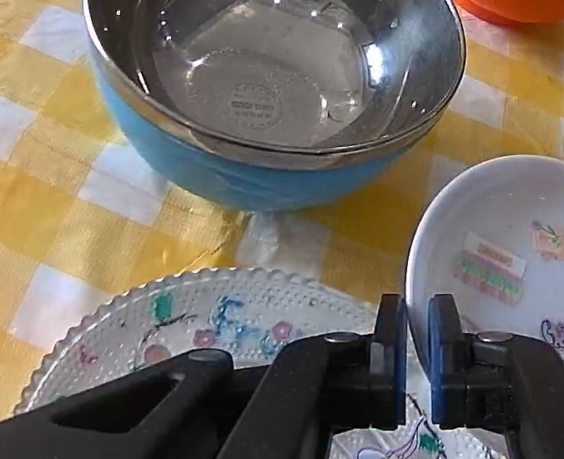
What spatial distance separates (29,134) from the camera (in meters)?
0.228

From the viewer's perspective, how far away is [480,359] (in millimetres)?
107

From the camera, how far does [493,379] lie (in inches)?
3.92

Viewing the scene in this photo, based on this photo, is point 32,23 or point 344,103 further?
point 32,23

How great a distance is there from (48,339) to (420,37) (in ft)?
0.544

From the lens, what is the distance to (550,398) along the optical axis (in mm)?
79

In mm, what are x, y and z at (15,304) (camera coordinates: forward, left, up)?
(196, 91, -26)

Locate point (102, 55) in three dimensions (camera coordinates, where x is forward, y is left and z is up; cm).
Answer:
(16.2, 5.1, 4.6)

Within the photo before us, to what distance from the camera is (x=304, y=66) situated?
221 mm

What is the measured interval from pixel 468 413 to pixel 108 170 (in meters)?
0.168

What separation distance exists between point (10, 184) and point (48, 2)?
9.8 cm

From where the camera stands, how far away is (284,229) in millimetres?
230

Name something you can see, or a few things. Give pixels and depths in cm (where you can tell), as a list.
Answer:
- blue bowl (271,56): 22.0 cm
- white dish (546,248): 18.3 cm
- clear beaded plate (188,323)

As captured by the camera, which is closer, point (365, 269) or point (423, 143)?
point (365, 269)

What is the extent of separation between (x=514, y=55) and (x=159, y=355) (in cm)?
24.4

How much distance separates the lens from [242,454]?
0.236 ft

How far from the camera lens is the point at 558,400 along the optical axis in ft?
0.255

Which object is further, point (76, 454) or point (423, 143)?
point (423, 143)
